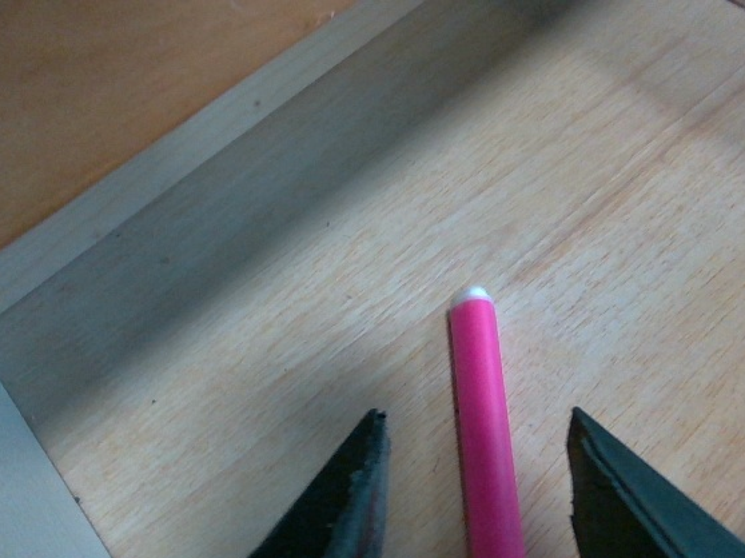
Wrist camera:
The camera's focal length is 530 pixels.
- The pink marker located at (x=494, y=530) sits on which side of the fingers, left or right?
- Right
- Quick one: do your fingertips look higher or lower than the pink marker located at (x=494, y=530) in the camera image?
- Higher
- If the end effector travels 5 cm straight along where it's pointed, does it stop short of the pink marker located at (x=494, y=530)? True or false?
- False
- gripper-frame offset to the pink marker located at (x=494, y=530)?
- Right 1.3 cm, down 5.5 cm, forward 2.4 cm
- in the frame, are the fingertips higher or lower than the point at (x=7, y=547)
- Higher
